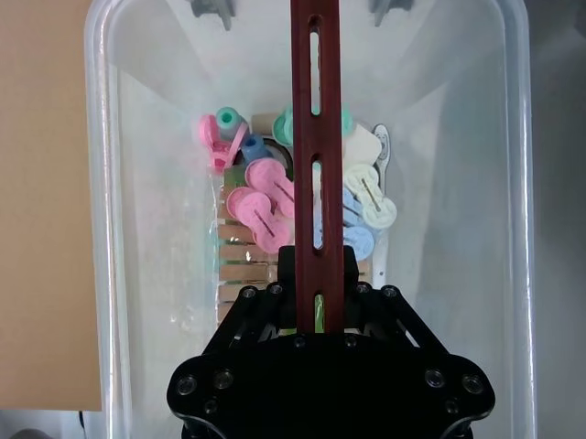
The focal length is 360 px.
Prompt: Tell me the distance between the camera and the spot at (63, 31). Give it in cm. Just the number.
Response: 35.0

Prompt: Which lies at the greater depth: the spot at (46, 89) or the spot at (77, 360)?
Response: spot at (77, 360)

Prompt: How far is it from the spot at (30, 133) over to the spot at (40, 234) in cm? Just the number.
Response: 11.2

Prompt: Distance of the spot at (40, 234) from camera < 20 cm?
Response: No.

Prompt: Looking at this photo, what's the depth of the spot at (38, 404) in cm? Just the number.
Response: 46.5

